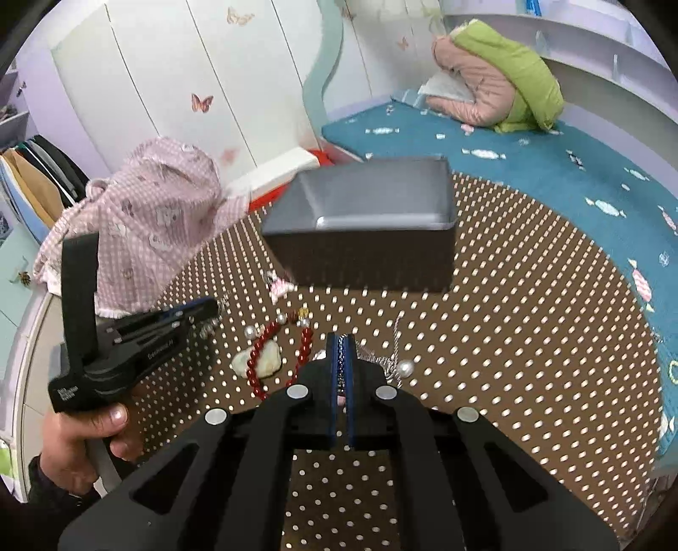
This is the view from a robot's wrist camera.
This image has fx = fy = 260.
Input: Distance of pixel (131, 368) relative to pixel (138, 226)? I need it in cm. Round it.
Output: I get 69 cm.
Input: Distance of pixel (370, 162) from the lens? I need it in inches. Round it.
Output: It's about 9 in away.
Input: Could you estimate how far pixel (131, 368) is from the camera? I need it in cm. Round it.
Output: Estimated at 12 cm.
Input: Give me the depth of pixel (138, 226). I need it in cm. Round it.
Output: Looks like 59 cm.
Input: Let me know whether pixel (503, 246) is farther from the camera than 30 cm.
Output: No.
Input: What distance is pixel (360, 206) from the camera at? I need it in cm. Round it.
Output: Approximately 26 cm.
